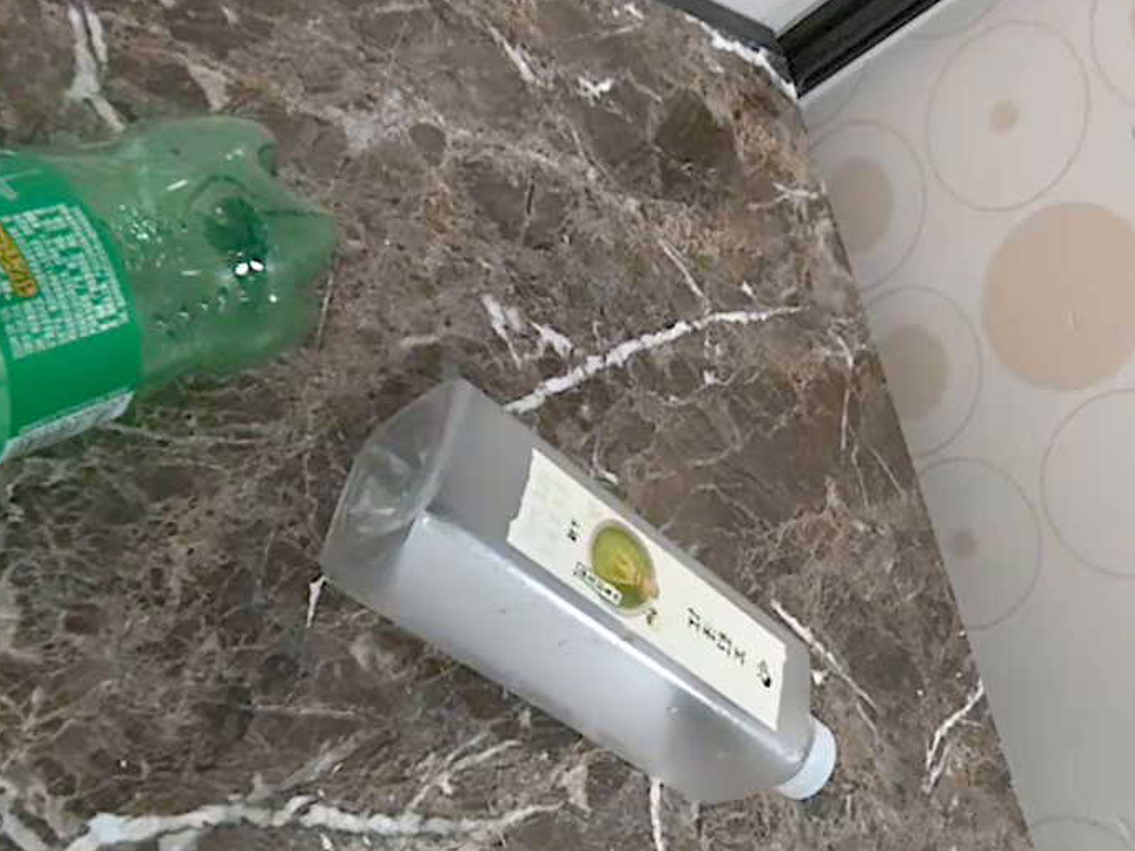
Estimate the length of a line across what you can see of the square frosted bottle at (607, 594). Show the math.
Physical size ≈ 6.4 cm
Edges: (526, 699), (656, 532)
Size in pixels = √((656 − 526)² + (699 − 532)²) = 212 px
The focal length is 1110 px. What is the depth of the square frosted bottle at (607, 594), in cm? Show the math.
Depth = focal length × physical size / size in pixels = 1110 × 6.4 / 212 = 33.5 cm
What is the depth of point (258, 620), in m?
0.313
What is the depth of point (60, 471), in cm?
28.3
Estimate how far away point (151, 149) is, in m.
0.267
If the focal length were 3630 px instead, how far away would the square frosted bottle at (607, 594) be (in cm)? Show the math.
Depth = focal length × physical size / size in pixels = 3630 × 6.4 / 212 = 109.6 cm
